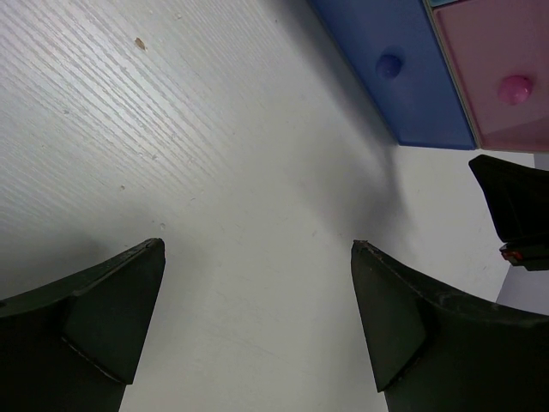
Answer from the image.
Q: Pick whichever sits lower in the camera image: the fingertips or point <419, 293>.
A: point <419, 293>
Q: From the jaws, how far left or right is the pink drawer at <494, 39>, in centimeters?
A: 14 centimeters right
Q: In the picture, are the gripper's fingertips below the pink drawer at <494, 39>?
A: yes
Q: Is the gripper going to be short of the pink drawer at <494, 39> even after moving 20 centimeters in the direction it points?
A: no
